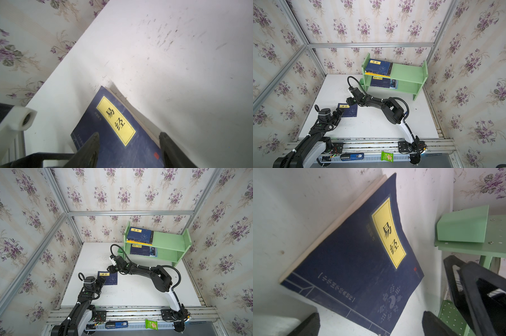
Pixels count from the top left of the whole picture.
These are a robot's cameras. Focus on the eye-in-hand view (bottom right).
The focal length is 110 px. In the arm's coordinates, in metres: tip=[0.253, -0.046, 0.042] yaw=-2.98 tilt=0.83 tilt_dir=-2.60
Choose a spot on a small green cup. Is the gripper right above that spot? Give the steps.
Small green cup: at (462, 224)
Going straight down, the gripper lands at: (351, 305)
Gap right in the picture ≈ 0.285 m
Gap up in the picture ≈ 0.092 m
Picture right, in the arm's axes = (cos(yaw), sin(yaw)) = (cos(-2.98), sin(-2.98)) = (-0.987, -0.161)
Picture up, in the arm's axes = (-sin(yaw), cos(yaw)) = (0.161, -0.987)
Move = gap right × picture right + gap up × picture up = 0.285 × (-0.987, -0.161) + 0.092 × (0.161, -0.987) = (-0.266, -0.137) m
New position = tip + move = (0.253, -0.046) + (-0.266, -0.137) = (-0.013, -0.183) m
Distance to move = √((-0.266)² + (-0.137)²) = 0.299 m
Lined up (within 0.02 m)? 0.299 ≥ 0.02, so no
